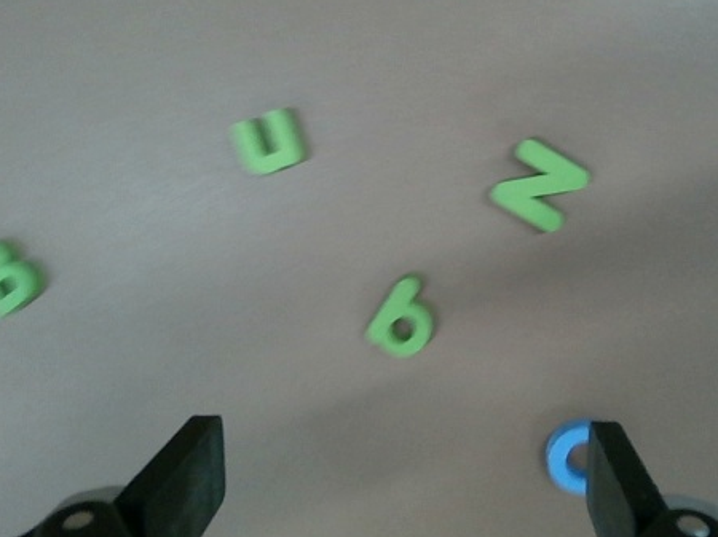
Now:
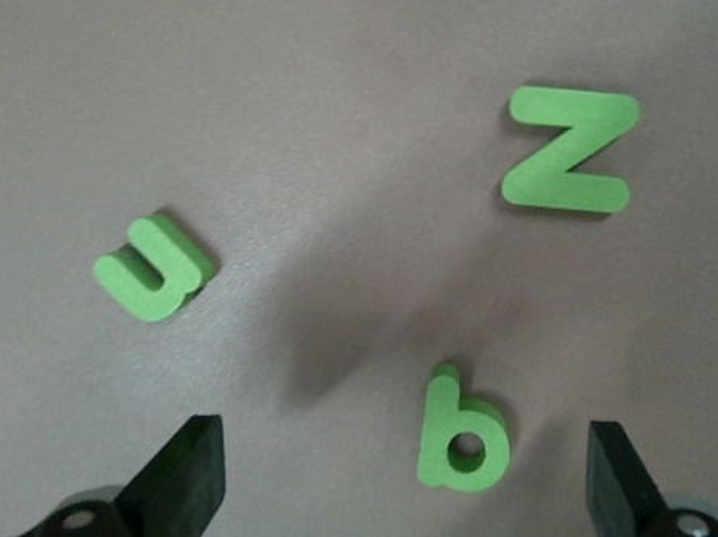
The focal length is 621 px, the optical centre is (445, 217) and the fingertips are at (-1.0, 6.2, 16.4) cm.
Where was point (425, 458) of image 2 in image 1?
[374, 325]
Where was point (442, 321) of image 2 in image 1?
[421, 251]
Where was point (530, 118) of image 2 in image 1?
[526, 159]
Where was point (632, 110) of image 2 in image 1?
[584, 180]
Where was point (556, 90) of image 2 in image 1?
[548, 149]
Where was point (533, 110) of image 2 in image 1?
[530, 155]
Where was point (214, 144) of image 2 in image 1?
[337, 83]
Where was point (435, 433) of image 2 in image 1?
[387, 313]
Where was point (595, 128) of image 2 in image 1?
[559, 180]
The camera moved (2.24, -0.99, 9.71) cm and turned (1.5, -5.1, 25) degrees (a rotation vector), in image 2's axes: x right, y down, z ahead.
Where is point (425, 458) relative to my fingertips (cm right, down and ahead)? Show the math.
Match in image 1: (374, 325)
Lens distortion: small
Corrected for the turn = (374, 325) rotated by (-1.5, 5.1, -25) degrees = (483, 349)
Disparity in y = 349 - 458 = -109 px
Pixels from centre = 349 - 217 = 132 px
Depth = (focal length × move down - pixels from centre × move ahead) / disparity = (621 × (-0.99) - 132 × 9.71) / (-109) = (-614.79 - 1281.72) / (-109) = -1896.51 / (-109) = 17.4 cm
Right of the camera = (x - centre x) × depth / focal length = (425 - 445) × 17.4 / 621 = -0.6 cm
Down from the camera = (y - centre y) × depth / focal length = (458 - 217) × 17.4 / 621 = 6.8 cm
Offset = (right, down, depth) - fingertips = (-0.6, 6.8, 17.4) - (-1.0, 6.2, 16.4) = (0.4, 0.6, 1.0) cm
Would the fingertips close on that exact spot? maybe
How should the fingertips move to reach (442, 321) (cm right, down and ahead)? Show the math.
Match in image 1: (421, 251)
Lens distortion: small
Corrected for the turn = (421, 251) rotated by (-1.5, 5.1, -25) degrees = (495, 262)
Disparity in y = 262 - 321 = -59 px
Pixels from centre = 262 - 217 = 45 px
Depth = (focal length × move down - pixels from centre × move ahead) / disparity = (621 × (-0.99) - 45 × 9.71) / (-59) = (-614.79 - 436.95) / (-59) = -1051.74 / (-59) = 17.8 cm
Right of the camera = (x - centre x) × depth / focal length = (442 - 445) × 17.8 / 621 = -0.1 cm
Down from the camera = (y - centre y) × depth / focal length = (321 - 217) × 17.8 / 621 = 3.0 cm
Offset = (right, down, depth) - fingertips = (-0.1, 3.0, 17.8) - (-1.0, 6.2, 16.4) = (0.9, -3.2, 1.4) cm
Would the fingertips close on that exact spot? no
